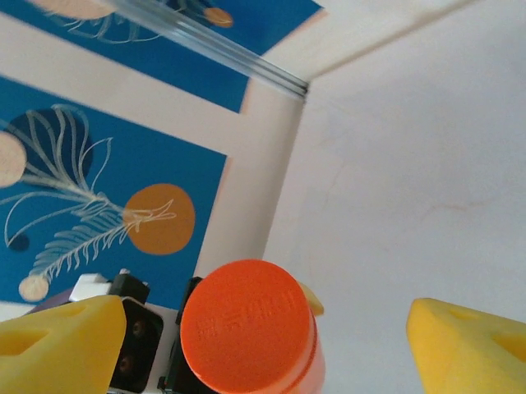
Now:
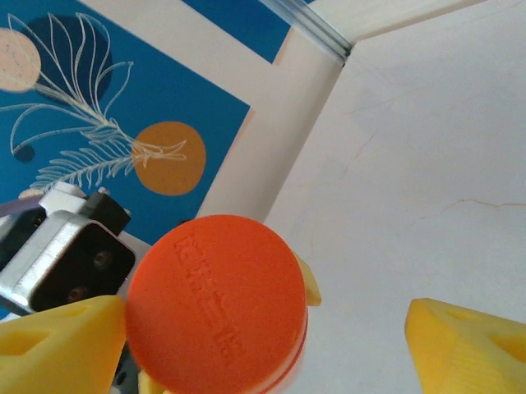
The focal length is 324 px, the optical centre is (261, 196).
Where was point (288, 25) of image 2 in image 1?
[247, 77]
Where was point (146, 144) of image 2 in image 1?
[136, 210]
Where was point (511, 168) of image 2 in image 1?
[466, 171]
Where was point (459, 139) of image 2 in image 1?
[418, 153]
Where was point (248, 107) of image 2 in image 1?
[225, 156]
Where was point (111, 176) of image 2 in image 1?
[106, 247]
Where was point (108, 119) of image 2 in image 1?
[96, 194]
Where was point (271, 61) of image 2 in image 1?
[238, 111]
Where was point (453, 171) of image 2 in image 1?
[419, 182]
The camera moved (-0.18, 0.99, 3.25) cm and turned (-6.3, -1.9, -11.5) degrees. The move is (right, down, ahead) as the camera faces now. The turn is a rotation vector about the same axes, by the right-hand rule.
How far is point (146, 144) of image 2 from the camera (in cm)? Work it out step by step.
Same point in image 1: (136, 210)
Lens distortion: small
With the camera's turn undone = (136, 210) rotated by (6.3, 1.9, 11.5) degrees = (151, 151)
Disparity in y = 151 - 144 = 7 px, too small to triangulate
Depth ≈ 67.7 cm
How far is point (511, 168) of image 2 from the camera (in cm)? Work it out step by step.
Same point in image 1: (466, 171)
Lens distortion: small
With the camera's turn undone = (466, 171) rotated by (6.3, 1.9, 11.5) degrees = (487, 178)
Disparity in x = 487 - 511 = -24 px
Pixels from centre = 487 - 261 = 226 px
Depth = (focal length * move right - pixels from centre * move ahead) / disparity = (324 * (-0.18) - 226 * 3.25) / (-24) = (-58.32 - 734.5) / (-24) = -792.82 / (-24) = 33.0 cm
